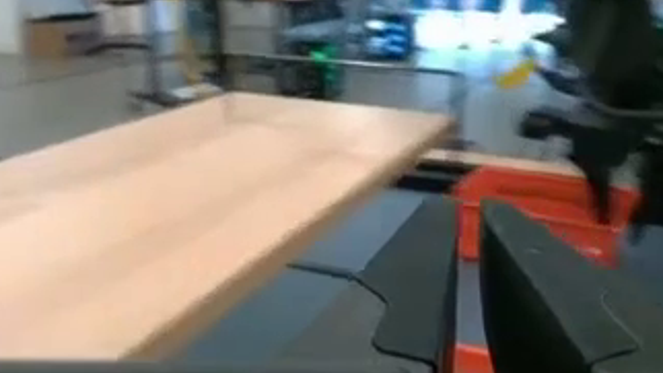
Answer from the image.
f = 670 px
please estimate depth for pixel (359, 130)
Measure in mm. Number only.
453
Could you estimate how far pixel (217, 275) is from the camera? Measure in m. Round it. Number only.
0.26
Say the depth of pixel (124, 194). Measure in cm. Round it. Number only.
33
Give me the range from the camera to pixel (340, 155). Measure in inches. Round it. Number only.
16
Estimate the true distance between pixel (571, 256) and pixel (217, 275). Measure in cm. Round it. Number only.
19
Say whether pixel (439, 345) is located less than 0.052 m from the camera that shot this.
nope
